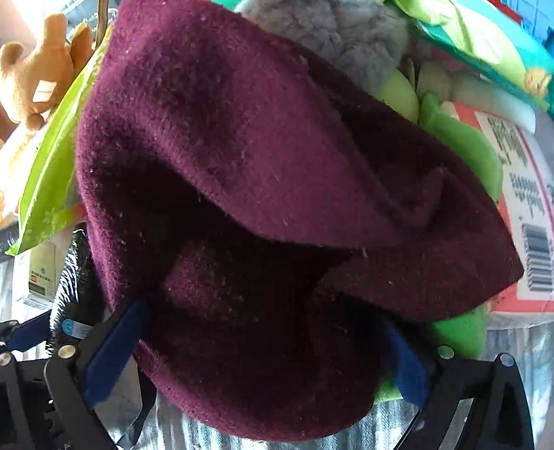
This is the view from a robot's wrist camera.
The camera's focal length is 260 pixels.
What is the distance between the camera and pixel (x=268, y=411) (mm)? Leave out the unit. 82
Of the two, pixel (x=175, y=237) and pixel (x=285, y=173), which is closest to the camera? pixel (x=285, y=173)
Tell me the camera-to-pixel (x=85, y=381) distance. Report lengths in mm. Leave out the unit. 49
